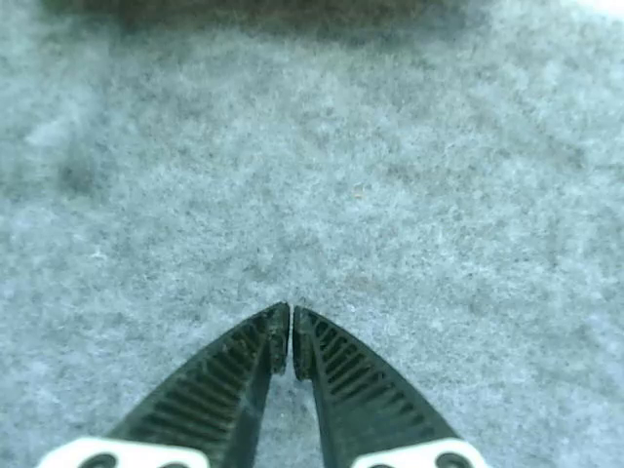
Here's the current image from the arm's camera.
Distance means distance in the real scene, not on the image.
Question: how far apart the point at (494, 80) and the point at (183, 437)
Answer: Somewhere around 140 mm.

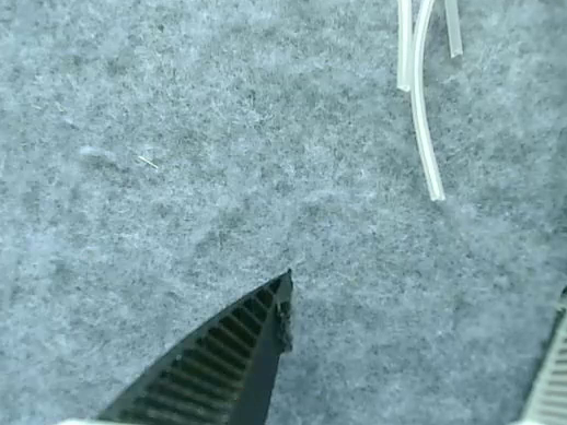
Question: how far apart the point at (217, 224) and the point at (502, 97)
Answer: Somewhere around 85 mm.

